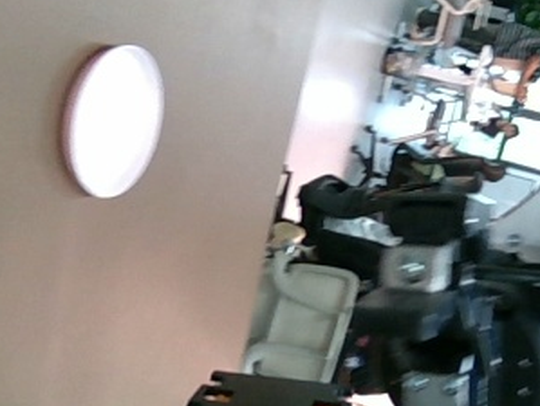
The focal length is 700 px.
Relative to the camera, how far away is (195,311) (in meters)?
1.341

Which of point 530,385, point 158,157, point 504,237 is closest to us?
point 530,385

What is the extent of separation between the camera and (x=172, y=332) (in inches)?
49.64

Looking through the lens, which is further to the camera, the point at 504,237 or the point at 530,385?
the point at 504,237

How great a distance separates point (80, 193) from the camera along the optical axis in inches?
34.81

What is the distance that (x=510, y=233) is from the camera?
1.041 feet

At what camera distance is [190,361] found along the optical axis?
137.5cm

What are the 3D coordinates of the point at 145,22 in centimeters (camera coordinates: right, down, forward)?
(-15.7, -22.8, 93.2)

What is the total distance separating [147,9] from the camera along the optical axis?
925mm

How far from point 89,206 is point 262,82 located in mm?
564

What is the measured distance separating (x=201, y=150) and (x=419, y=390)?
979 millimetres

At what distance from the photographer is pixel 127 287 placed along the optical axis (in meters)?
1.056

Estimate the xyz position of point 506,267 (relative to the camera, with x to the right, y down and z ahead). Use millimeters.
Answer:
(99, 27, 286)

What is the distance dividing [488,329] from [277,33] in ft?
3.913

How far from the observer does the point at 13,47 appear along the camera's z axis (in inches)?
28.14

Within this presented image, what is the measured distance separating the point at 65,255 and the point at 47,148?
150mm

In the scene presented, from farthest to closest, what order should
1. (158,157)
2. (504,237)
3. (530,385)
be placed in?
(158,157)
(504,237)
(530,385)

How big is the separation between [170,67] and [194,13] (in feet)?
0.298

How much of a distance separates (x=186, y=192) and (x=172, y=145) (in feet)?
0.372

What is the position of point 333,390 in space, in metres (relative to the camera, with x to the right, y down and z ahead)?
(0.014, 0.040, 0.147)

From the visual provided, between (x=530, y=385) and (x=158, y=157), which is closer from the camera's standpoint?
(x=530, y=385)

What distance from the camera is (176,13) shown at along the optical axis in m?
0.995
